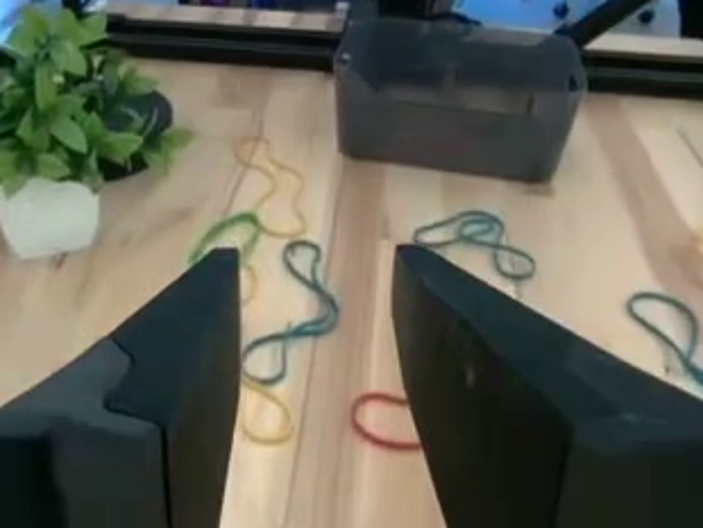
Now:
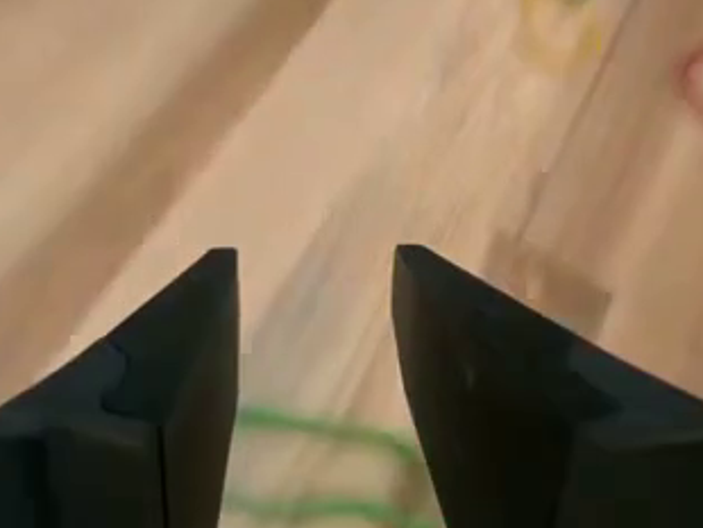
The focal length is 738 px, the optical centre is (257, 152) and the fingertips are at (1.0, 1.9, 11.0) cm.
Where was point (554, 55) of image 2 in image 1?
[265, 432]
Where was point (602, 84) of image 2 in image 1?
[303, 445]
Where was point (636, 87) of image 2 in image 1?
[325, 439]
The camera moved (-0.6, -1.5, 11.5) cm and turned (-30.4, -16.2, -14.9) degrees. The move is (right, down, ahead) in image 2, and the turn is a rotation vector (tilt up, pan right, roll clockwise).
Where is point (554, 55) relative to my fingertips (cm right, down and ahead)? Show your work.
Match in image 1: (265, 432)
Lens distortion: small
Without the rotation = (265, 432) rotated by (30.4, 16.2, 14.9) degrees = (455, 52)
Disparity in x = 455 - 554 = -99 px
Pixels from centre = 455 - 257 = 198 px
Depth = (focal length · move right - pixels from centre · move ahead) / disparity = (738 · (-0.6) - 198 · 11.5) / (-99) = (-442.8 - 2277) / (-99) = -2719.8 / (-99) = 27.5 cm
Right of the camera = (x - centre x) · depth / focal length = (554 - 257) · 27.5 / 738 = 11.1 cm
Down from the camera = (y - centre y) · depth / focal length = (55 - 152) · 27.5 / 738 = -3.6 cm
Offset = (right, down, depth) - fingertips = (11.1, -3.6, 27.5) - (1.0, 1.9, 11.0) = (10.1, -5.5, 16.5) cm
Between the fingers? no
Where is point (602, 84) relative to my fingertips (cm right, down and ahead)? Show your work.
Match in image 1: (303, 445)
Lens distortion: small
Without the rotation = (303, 445) rotated by (30.4, 16.2, 14.9) degrees = (488, 74)
Disparity in x = 488 - 602 = -114 px
Pixels from centre = 488 - 257 = 231 px
Depth = (focal length · move right - pixels from centre · move ahead) / disparity = (738 · (-0.6) - 231 · 11.5) / (-114) = (-442.8 - 2656.5) / (-114) = -3099.3 / (-114) = 27.2 cm
Right of the camera = (x - centre x) · depth / focal length = (602 - 257) · 27.2 / 738 = 12.7 cm
Down from the camera = (y - centre y) · depth / focal length = (84 - 152) · 27.2 / 738 = -2.5 cm
Offset = (right, down, depth) - fingertips = (12.7, -2.5, 27.2) - (1.0, 1.9, 11.0) = (11.7, -4.4, 16.2) cm
Between the fingers? no
